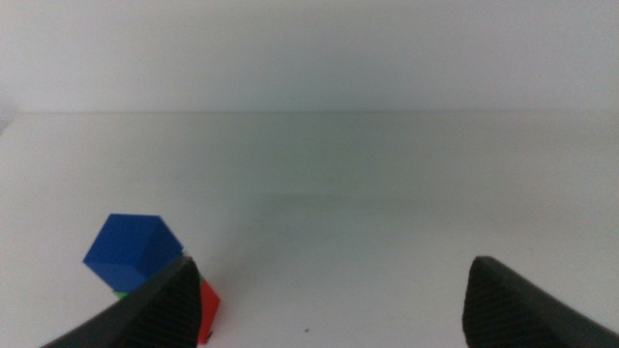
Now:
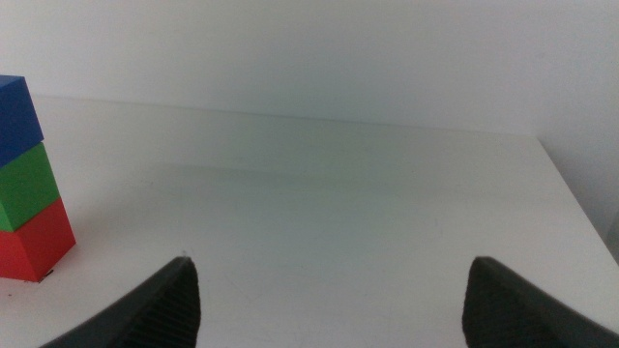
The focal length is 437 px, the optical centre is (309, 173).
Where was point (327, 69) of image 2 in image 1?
[406, 62]
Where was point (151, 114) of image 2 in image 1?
[241, 126]
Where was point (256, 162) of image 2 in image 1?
[349, 182]
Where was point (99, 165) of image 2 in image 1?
[215, 203]
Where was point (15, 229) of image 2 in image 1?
hidden
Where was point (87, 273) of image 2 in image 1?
[239, 333]
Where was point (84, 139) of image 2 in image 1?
[194, 169]
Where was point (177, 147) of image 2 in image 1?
[274, 169]
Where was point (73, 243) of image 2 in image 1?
[218, 301]
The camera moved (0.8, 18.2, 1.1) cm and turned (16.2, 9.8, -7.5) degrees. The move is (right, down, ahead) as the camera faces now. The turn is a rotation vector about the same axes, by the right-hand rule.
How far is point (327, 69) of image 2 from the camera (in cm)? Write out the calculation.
Match in image 1: (406, 62)
Lens distortion: small
With the camera's turn undone = (406, 62) rotated by (-16.2, -9.8, 7.5) degrees = (333, 197)
Shift in y = 197 - 69 = 128 px
Pixels from centre = 197 - 173 = 24 px
Depth = (focal length * move down - pixels from centre * move ahead) / shift = (437 * 18.2 - 24 * 1.1) / 128 = (7953.4 - 26.4) / 128 = 7927 / 128 = 61.9 cm
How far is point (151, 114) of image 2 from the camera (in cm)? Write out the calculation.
Match in image 1: (241, 126)
Lens distortion: small
With the camera's turn undone = (241, 126) rotated by (-16.2, -9.8, 7.5) degrees = (159, 237)
Shift in y = 237 - 114 = 123 px
Pixels from centre = 237 - 173 = 64 px
Depth = (focal length * move down - pixels from centre * move ahead) / shift = (437 * 18.2 - 64 * 1.1) / 123 = (7953.4 - 70.4) / 123 = 7883 / 123 = 64.1 cm
